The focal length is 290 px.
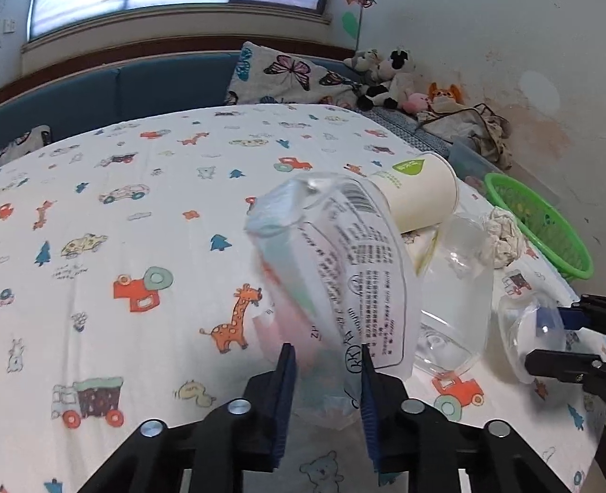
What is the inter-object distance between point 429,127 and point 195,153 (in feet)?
3.48

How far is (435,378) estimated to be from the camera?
0.510ft

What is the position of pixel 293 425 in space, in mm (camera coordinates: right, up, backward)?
(-6, -89, -126)

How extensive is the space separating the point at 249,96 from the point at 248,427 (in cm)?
119.9

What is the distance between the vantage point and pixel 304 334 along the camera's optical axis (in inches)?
4.29

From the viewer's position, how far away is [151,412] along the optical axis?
0.12 metres

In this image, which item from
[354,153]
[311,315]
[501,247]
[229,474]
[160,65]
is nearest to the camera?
[229,474]

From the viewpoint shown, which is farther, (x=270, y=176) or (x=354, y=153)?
(x=354, y=153)

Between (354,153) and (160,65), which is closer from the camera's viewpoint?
(354,153)

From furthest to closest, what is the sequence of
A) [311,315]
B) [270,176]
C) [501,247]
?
[270,176], [501,247], [311,315]

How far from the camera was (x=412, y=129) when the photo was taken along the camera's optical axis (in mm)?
1123

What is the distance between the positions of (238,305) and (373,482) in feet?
0.43

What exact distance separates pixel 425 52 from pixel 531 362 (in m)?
1.54

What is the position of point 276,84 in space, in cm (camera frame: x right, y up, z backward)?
(-11.7, 66.6, -106.0)

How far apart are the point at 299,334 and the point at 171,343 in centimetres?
8.6

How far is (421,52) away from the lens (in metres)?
1.15

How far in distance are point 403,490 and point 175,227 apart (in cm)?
23.8

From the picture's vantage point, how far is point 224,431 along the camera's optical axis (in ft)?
0.20

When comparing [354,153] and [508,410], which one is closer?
[508,410]

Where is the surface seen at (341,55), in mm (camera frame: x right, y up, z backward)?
(213, 1181, -1494)

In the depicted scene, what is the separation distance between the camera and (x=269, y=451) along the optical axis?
0.06 meters

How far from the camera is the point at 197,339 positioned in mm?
153

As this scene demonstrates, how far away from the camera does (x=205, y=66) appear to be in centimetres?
98.2
